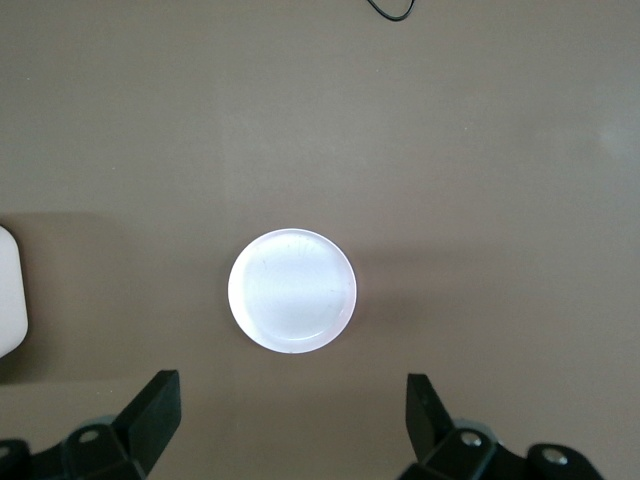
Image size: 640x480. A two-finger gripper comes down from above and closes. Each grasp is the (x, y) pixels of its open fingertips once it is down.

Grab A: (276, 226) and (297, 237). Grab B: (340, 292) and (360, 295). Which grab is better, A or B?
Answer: B

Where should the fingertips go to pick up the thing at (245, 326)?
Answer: [[335, 301], [359, 308]]

